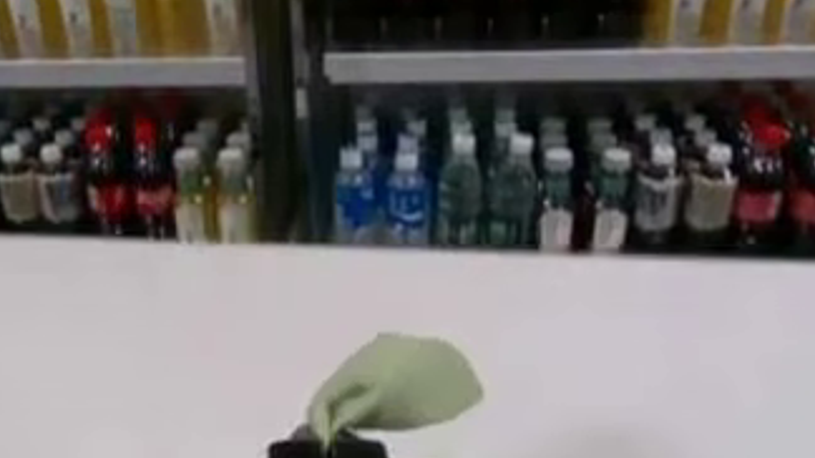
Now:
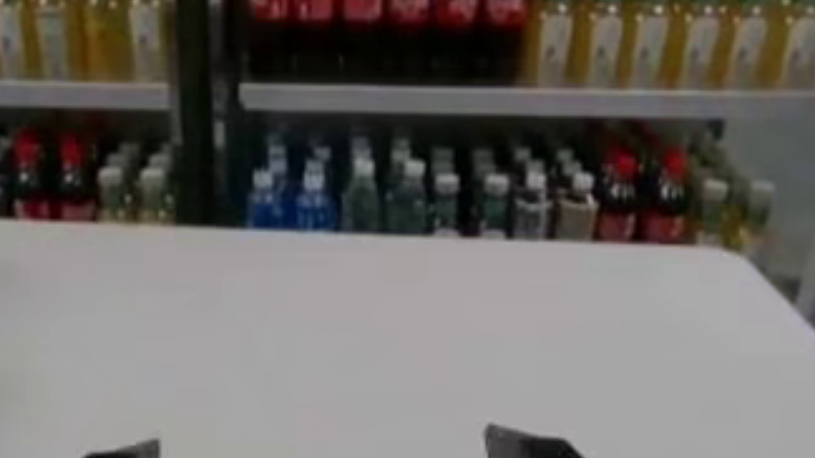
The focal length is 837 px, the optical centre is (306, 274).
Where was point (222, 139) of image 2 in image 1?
[305, 117]
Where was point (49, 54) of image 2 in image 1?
[118, 29]
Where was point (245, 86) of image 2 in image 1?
[329, 57]
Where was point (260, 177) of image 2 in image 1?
[347, 156]
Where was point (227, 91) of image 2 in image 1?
[310, 63]
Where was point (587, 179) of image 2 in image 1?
[724, 151]
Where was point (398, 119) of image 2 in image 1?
[502, 88]
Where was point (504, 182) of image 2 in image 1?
[625, 157]
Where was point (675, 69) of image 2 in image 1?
out of view
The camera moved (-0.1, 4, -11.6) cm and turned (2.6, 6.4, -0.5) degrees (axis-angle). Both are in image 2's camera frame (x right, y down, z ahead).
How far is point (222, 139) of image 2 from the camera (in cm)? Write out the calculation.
Same point in image 1: (305, 117)
Lens distortion: small
Corrected for the turn = (305, 117) rotated by (-2.6, -6.4, 0.5) degrees = (213, 155)
Disparity in y = 155 - 139 = 16 px
Pixels from centre = 155 - 274 = -119 px
Depth = (focal length * move down - pixels from centre * move ahead) / disparity = (837 * 4 - (-119) * (-11.6)) / 16 = (3348 - 1380.4) / 16 = 1967.6 / 16 = 123.0 cm
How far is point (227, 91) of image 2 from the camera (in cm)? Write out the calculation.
Same point in image 1: (310, 63)
Lens distortion: small
Corrected for the turn = (310, 63) rotated by (-2.6, -6.4, 0.5) degrees = (218, 102)
Disparity in y = 102 - 91 = 11 px
Pixels from centre = 102 - 274 = -172 px
Depth = (focal length * move down - pixels from centre * move ahead) / disparity = (837 * 4 - (-172) * (-11.6)) / 11 = (3348 - 1995.2) / 11 = 1352.8 / 11 = 123.0 cm
